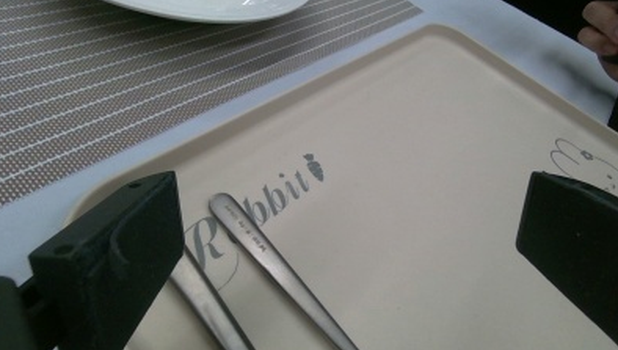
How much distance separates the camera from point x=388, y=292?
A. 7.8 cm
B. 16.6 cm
B. 16.6 cm
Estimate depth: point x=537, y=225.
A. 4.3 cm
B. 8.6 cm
B. 8.6 cm
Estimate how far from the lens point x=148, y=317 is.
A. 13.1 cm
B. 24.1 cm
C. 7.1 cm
A. 13.1 cm
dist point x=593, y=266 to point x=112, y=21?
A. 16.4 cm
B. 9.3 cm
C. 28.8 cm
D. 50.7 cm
C. 28.8 cm
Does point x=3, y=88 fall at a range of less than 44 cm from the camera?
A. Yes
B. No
A. Yes
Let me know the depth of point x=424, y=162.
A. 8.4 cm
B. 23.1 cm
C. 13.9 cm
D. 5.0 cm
B. 23.1 cm
